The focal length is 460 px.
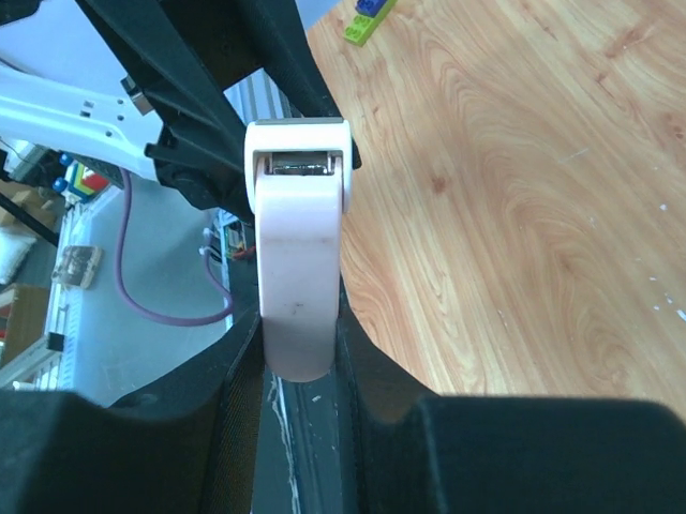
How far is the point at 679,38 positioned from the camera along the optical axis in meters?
0.33

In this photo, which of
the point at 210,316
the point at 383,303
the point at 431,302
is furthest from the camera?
the point at 210,316

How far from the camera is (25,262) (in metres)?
3.28

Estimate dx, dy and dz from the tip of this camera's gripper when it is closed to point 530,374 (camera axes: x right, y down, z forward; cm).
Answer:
(13.6, 5.8, 16.0)

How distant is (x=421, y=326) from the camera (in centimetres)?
36.7

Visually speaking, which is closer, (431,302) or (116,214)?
(431,302)

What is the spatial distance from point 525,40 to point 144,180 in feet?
2.02

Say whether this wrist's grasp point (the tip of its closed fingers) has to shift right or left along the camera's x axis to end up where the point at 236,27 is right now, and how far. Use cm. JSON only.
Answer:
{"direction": "left", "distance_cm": 3.1}

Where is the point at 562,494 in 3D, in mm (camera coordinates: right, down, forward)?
(14, 15, 31)

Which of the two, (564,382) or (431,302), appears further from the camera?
(431,302)

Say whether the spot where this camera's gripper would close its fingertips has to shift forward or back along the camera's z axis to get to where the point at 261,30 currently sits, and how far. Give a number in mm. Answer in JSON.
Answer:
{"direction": "forward", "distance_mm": 22}

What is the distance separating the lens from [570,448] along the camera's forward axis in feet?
0.11

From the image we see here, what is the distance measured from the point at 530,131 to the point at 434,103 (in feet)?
0.34

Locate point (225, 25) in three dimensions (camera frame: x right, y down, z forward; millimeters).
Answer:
(-49, -96, 187)

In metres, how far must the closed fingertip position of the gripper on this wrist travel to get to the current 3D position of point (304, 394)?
0.28

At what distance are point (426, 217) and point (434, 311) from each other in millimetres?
84

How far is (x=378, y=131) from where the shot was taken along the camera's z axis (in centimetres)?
47.2

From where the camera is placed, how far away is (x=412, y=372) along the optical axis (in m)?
0.36

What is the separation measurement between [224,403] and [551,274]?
0.29 m

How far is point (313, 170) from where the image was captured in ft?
0.39

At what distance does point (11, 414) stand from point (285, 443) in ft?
1.31

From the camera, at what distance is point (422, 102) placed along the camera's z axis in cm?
45.0

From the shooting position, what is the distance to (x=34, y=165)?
4.047ft

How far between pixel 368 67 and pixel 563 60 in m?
0.21

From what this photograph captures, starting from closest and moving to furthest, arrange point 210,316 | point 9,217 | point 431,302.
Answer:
1. point 431,302
2. point 210,316
3. point 9,217

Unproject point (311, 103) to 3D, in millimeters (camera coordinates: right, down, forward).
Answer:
(-12, -56, 167)

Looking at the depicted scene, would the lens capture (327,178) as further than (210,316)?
No
